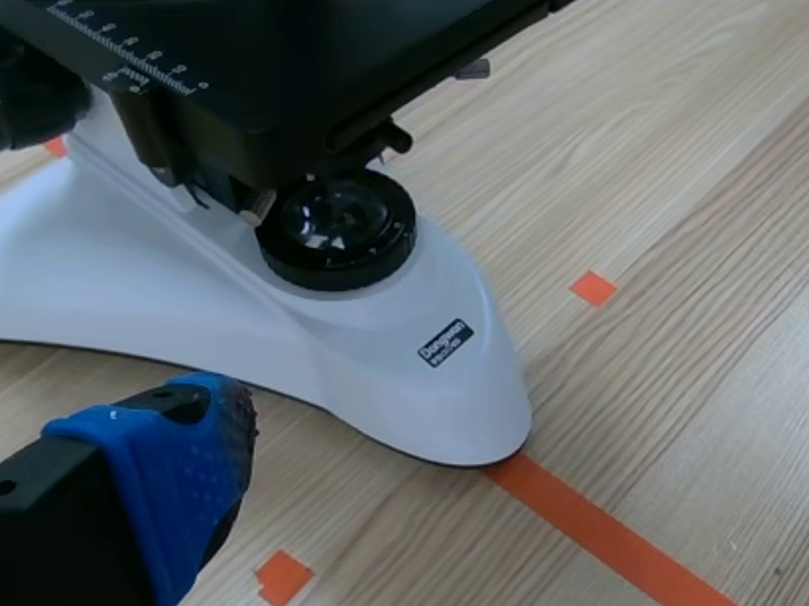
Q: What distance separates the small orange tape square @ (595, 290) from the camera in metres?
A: 0.416 m
